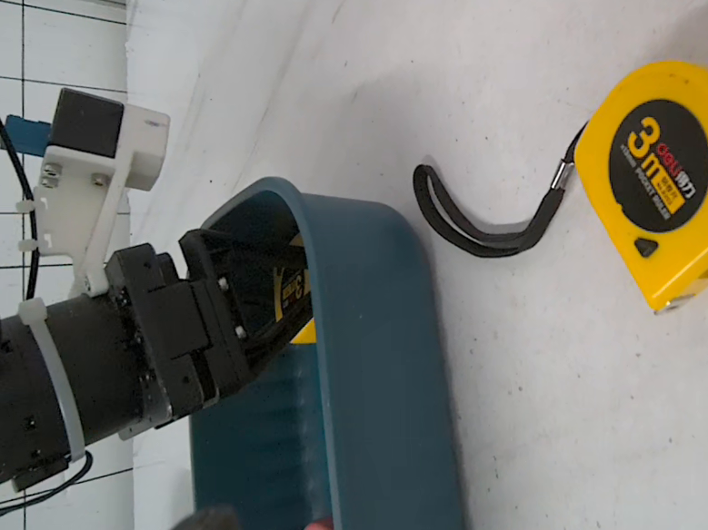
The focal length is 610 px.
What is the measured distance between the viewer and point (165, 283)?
27.7 centimetres

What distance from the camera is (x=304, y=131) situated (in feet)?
1.321

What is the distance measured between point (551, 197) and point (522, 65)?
0.056 meters

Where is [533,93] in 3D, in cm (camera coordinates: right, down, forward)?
(7.0, -6.3, 22.7)

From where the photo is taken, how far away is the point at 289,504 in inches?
15.11

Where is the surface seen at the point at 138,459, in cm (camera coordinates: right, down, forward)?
(-22.0, 19.4, 78.0)

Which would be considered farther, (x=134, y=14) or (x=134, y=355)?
(x=134, y=14)

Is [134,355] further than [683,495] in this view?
Yes

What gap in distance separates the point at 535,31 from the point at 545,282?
92mm

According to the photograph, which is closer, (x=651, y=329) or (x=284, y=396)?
(x=651, y=329)

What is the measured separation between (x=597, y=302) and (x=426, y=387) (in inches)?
3.35

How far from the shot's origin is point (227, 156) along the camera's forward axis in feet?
1.719

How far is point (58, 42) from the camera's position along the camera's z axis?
2.698ft

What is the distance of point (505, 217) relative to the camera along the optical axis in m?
0.244

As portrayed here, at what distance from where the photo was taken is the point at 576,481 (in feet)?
0.712

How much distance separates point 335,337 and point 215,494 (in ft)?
0.554

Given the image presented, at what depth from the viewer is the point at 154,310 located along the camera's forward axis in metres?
0.269

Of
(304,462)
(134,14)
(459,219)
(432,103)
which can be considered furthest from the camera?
(134,14)

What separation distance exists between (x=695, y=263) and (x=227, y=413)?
285 mm

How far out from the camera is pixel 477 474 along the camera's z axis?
266mm

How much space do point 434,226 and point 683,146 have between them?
0.449ft

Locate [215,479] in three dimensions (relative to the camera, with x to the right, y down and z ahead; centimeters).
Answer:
(-6.7, 10.5, 37.0)

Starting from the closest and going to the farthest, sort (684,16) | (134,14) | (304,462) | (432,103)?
(684,16), (432,103), (304,462), (134,14)
